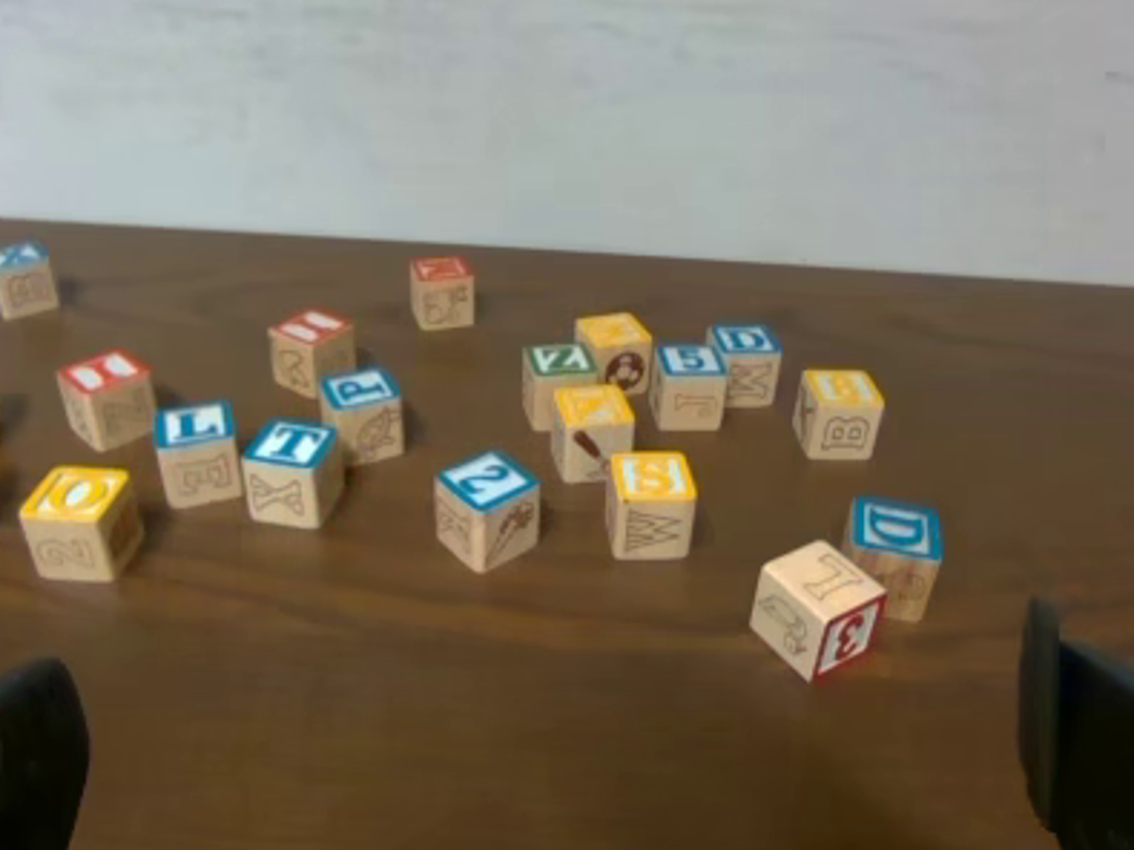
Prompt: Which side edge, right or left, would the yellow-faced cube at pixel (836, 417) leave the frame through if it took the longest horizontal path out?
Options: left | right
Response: left

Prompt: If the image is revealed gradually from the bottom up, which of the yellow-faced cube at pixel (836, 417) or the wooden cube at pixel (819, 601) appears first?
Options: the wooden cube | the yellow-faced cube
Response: the wooden cube

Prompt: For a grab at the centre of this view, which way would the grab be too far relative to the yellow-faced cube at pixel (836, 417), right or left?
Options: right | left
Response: left

